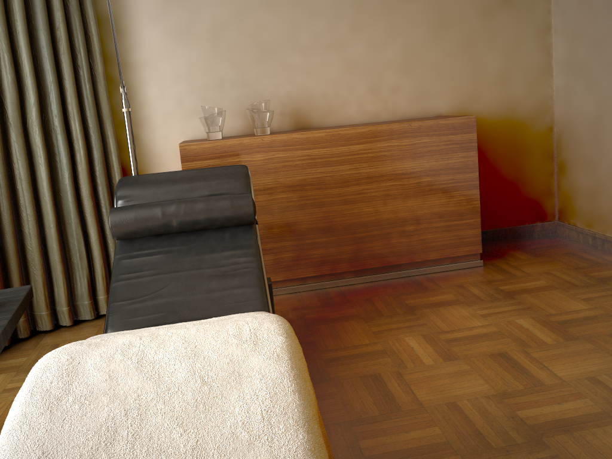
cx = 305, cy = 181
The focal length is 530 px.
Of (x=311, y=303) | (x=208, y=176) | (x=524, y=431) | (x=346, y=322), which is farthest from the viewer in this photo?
(x=311, y=303)

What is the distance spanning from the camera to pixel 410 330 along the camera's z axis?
2.37m

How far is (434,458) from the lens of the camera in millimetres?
1511

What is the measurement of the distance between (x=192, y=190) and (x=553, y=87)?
261 cm

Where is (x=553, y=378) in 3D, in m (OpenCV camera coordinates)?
(0.88, 0.70, 1.87)

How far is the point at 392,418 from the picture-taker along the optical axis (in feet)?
5.63

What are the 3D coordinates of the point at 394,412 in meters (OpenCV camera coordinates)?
(0.29, 0.77, 1.75)

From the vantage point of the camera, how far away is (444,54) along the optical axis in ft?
11.2

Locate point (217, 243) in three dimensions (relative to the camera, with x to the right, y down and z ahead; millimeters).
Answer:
(-355, 246, 2112)

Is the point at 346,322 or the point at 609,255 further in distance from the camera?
the point at 609,255

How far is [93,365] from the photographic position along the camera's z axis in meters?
1.15

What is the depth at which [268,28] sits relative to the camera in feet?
10.5

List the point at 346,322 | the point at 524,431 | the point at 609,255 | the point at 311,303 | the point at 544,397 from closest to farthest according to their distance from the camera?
the point at 524,431, the point at 544,397, the point at 346,322, the point at 311,303, the point at 609,255

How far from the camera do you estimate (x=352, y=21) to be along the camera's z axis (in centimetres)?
328

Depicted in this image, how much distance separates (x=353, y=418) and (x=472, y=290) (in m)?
1.28

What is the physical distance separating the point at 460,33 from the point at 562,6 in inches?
26.3

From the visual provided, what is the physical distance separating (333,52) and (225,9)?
2.31 feet

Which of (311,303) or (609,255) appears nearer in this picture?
(311,303)

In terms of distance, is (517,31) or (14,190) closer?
(14,190)

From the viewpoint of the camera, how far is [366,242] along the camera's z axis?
9.87ft

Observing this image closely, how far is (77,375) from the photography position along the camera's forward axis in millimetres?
1128

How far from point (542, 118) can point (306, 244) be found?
1.88m

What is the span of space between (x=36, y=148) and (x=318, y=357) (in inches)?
67.1
